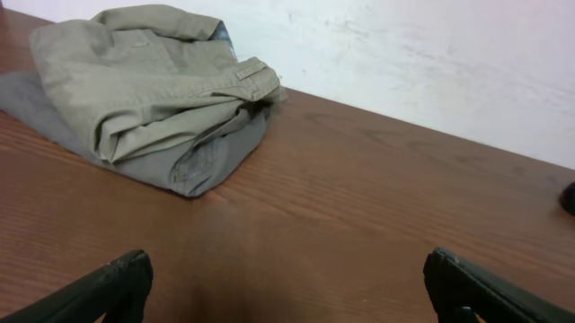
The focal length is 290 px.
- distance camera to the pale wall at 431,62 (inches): 22.2
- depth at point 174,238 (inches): 10.5
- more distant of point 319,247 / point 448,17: point 448,17
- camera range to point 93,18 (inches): 14.4
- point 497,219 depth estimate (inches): 17.2
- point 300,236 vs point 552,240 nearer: point 300,236
